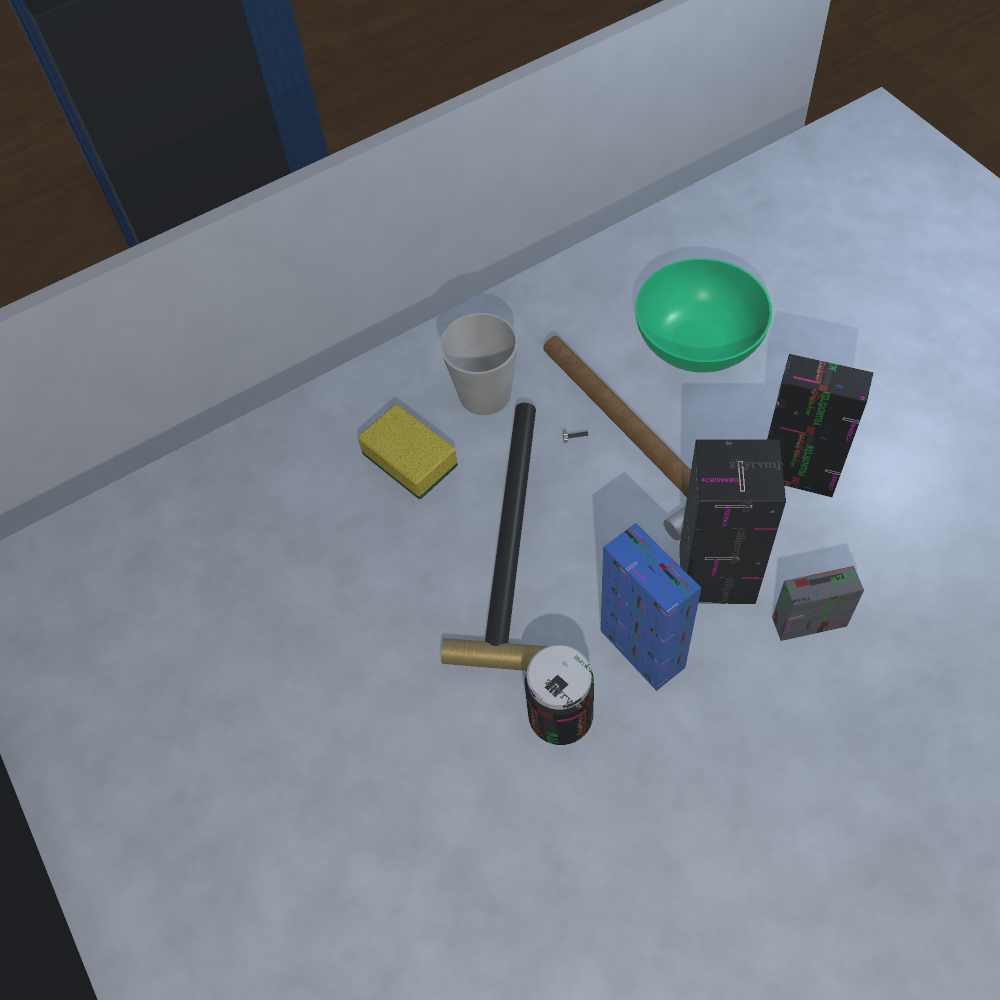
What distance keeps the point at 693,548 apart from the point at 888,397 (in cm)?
39.2

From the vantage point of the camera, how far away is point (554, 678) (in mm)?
1059

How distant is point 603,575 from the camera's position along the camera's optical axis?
3.577 ft

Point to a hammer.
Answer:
(625,423)

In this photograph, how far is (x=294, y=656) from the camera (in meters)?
1.209

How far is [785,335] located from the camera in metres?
1.394

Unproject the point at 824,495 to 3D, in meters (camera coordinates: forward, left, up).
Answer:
(1.271, -0.366, 0.005)

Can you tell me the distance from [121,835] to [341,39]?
7.669ft

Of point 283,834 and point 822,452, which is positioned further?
point 822,452

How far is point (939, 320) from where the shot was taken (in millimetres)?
1391

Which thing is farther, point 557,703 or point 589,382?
point 589,382

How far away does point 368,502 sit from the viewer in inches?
51.37

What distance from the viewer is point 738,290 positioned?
4.565 ft

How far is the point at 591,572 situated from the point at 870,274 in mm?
558

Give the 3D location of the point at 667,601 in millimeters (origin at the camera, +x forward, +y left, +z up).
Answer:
(1011, -150, -91)

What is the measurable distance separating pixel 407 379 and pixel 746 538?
0.503m

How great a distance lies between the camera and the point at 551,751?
3.730ft

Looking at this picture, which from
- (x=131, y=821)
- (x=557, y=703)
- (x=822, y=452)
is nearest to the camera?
(x=557, y=703)
